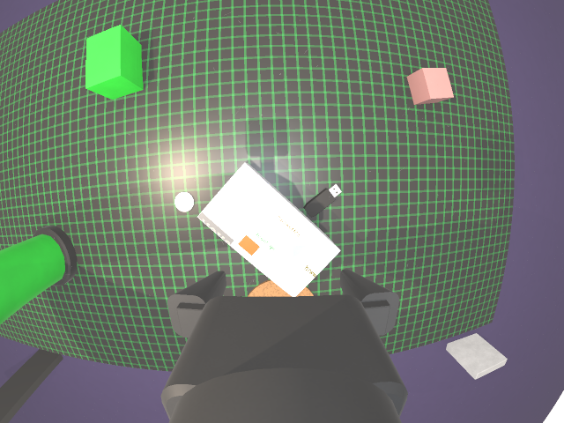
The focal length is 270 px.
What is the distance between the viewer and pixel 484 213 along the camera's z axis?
13.60 inches

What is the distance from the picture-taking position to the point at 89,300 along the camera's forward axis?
1.053ft

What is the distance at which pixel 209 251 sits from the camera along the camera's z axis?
0.322 meters

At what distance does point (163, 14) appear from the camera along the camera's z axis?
0.268 m

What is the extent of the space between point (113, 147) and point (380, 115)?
0.339 meters

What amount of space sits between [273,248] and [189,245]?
0.409 feet

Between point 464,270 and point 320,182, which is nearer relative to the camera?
point 320,182

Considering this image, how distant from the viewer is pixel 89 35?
26.0 cm

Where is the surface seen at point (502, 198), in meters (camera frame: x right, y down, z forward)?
(0.364, -0.021, 0.345)

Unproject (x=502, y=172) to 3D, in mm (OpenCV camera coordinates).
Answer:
(360, -64, 338)

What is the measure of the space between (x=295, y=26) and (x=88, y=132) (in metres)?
0.300

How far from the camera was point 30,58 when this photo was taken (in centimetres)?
25.1

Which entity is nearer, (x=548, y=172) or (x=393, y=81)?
(x=393, y=81)

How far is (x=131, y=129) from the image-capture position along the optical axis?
11.45 inches

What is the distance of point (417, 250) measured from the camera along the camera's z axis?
1.129 ft

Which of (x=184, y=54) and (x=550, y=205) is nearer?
(x=184, y=54)

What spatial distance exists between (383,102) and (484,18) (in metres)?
0.299
